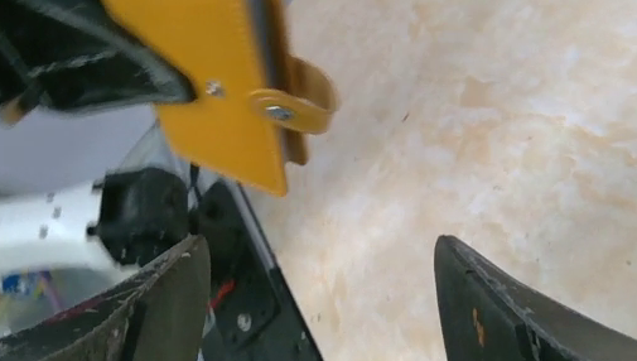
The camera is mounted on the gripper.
Prompt: How far from the camera would you say the spot at pixel <583, 29> is in centimeters? Answer in JSON.
Response: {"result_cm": 41.2}

Prompt: Is it the spot at pixel <457, 91> or the spot at pixel <236, 222> that's closer to the camera? Answer in JSON.
Response: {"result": "spot at pixel <457, 91>"}

Prompt: Compute the depth of the spot at pixel <274, 350> in camera coordinates. Report lengths in centimeters. Answer in JSON.
Response: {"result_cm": 49.3}

Prompt: What is the depth value of the spot at pixel <401, 322> in centimeters? Answer in JSON.
Response: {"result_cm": 42.3}

Prompt: Depth to the spot at pixel <386, 181>, please. Report lengths in centimeters. Answer in JSON.
Response: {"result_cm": 48.5}

Prompt: What distance separates the spot at pixel <70, 314> from the camera in centimeters? Answer in JSON.
Response: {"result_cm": 9.2}

Prompt: How long would a straight line from the spot at pixel <583, 29> to the spot at pixel <236, 222> be in centimeters? Answer in JSON.
Response: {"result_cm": 37.4}

